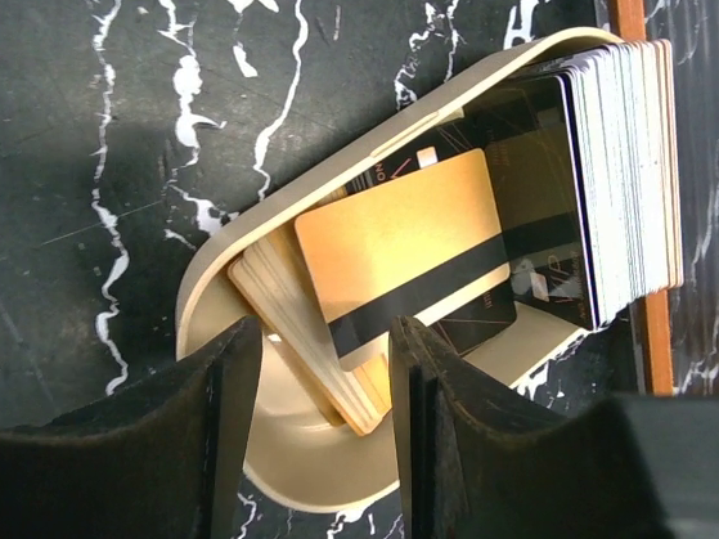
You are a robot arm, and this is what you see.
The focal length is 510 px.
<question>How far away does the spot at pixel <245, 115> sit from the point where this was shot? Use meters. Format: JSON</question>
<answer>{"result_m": 0.171}</answer>
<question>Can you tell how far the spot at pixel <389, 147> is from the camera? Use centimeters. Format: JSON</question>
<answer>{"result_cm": 14.7}</answer>
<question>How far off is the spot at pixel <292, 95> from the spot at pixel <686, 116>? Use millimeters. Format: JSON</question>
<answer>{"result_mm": 198}</answer>
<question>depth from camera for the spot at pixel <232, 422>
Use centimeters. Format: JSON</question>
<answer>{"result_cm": 10.6}</answer>
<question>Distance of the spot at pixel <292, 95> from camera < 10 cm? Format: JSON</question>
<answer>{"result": false}</answer>
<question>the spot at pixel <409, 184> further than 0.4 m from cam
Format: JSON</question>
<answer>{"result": false}</answer>
